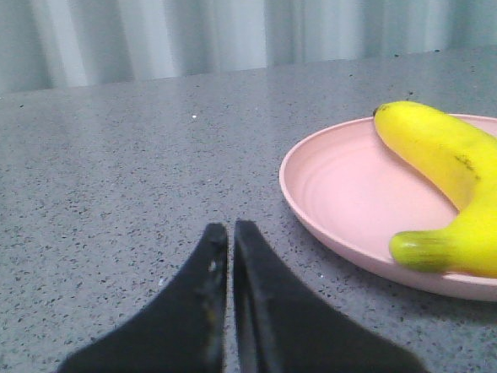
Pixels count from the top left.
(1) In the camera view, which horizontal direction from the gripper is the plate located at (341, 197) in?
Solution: right
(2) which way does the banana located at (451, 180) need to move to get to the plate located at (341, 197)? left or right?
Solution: left
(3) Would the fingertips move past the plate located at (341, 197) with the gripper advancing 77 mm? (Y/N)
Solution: N
